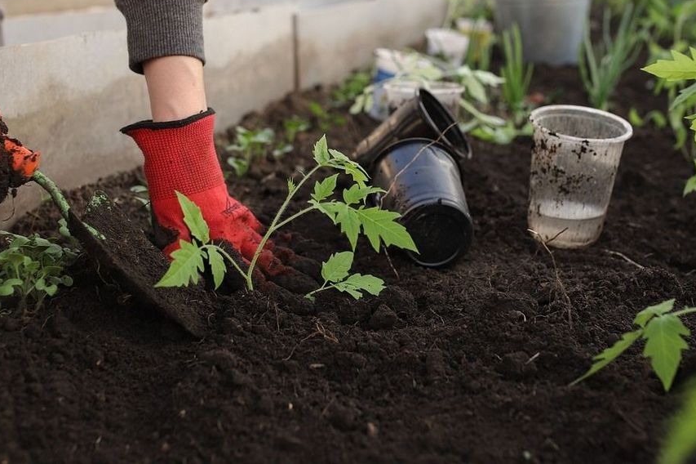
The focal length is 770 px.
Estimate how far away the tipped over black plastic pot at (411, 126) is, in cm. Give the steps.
Edge pixels: (365, 170), (440, 101)
Real span ~ 26.7 cm
Span in the image = sqrt((440 - 365)**2 + (170 - 101)**2) = 102 px
Distance from the camera = focal length * real span / span in the image = 770 * 26.7 / 102 = 201.6 cm
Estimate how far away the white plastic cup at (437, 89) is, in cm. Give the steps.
Edge pixels: (383, 94), (460, 100)
Real span ~ 26.3 cm
Span in the image = sqrt((460 - 383)**2 + (100 - 94)**2) = 77 px
Distance from the camera = focal length * real span / span in the image = 770 * 26.3 / 77 = 263.0 cm
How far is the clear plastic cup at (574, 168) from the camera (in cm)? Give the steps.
Edge pixels: (580, 106), (580, 248)
Real span ~ 35.0 cm
Span in the image = 248 - 106 = 142 px
Distance from the camera = focal length * real span / span in the image = 770 * 35.0 / 142 = 189.8 cm
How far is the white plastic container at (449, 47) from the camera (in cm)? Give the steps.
Edge pixels: (426, 43), (469, 43)
Real span ~ 20.4 cm
Span in the image = 469 - 426 = 43 px
Distance from the camera = focal length * real span / span in the image = 770 * 20.4 / 43 = 365.3 cm
